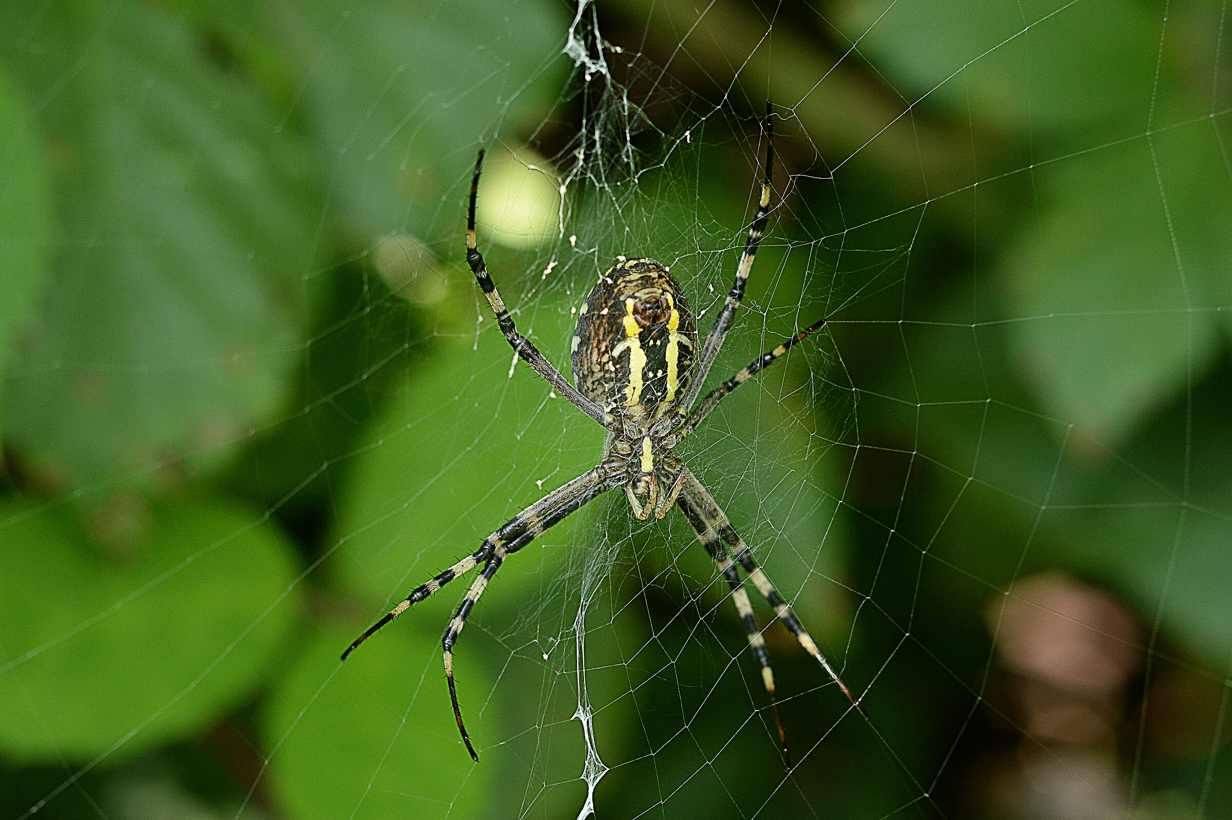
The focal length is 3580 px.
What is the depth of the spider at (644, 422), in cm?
25.0
